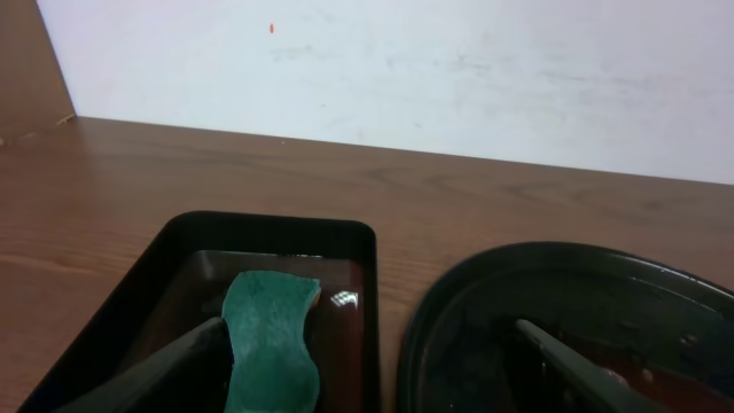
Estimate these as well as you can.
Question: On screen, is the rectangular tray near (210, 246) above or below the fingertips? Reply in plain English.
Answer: In the image, the rectangular tray near (210, 246) is above the fingertips.

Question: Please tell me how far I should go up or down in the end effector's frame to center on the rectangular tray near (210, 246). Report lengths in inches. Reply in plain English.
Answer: The up/down move of the end effector in its own frame that lines it up with the rectangular tray near (210, 246) is 4.7 inches down.

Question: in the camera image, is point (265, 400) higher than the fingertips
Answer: No.

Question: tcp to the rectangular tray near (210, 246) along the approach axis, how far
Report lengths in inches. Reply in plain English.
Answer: Counting only the direction the gripper points, the rectangular tray is ahead of the jaw tips by 9.2 inches.

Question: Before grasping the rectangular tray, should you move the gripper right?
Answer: no

